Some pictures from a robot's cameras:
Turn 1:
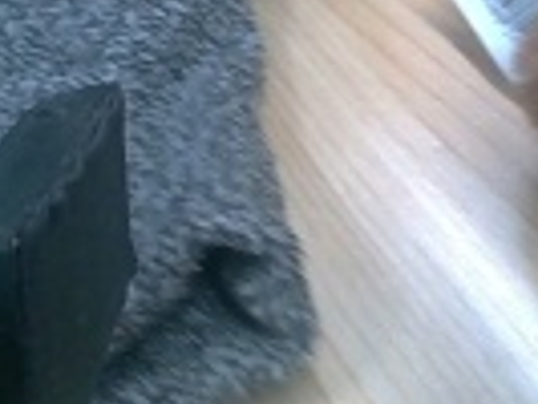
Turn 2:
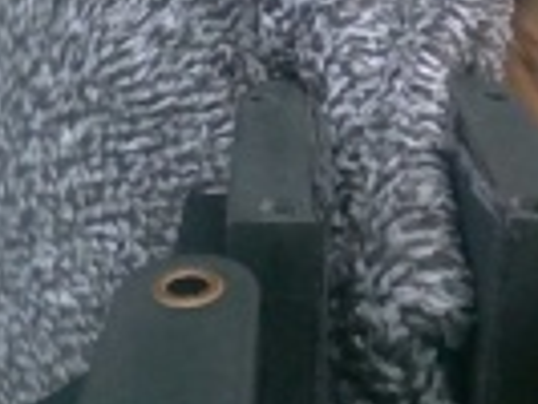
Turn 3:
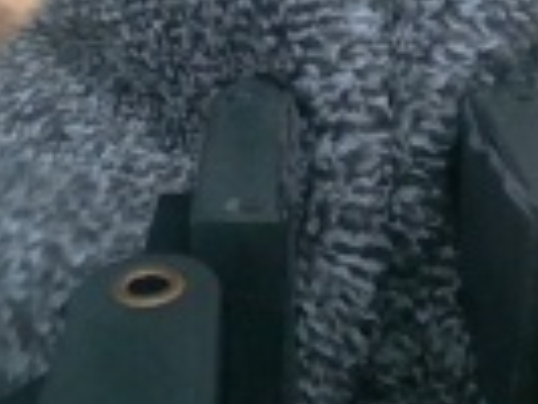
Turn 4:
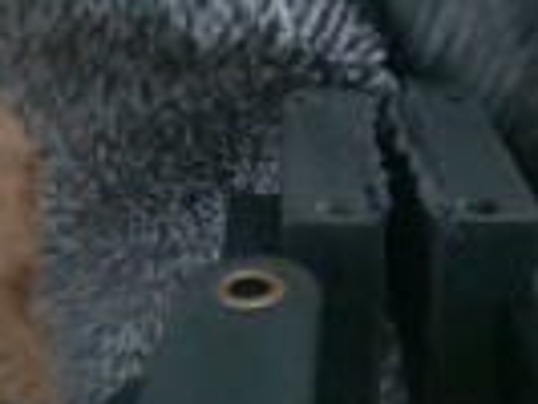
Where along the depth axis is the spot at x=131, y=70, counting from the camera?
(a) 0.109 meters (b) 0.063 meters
(a)
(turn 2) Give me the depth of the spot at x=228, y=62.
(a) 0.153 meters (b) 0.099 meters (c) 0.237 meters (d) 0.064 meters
(b)
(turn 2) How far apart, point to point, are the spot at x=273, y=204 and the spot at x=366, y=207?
0.013 meters.
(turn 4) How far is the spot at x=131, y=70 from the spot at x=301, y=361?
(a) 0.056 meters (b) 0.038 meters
(a)
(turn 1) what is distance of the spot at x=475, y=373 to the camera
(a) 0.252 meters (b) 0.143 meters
(b)
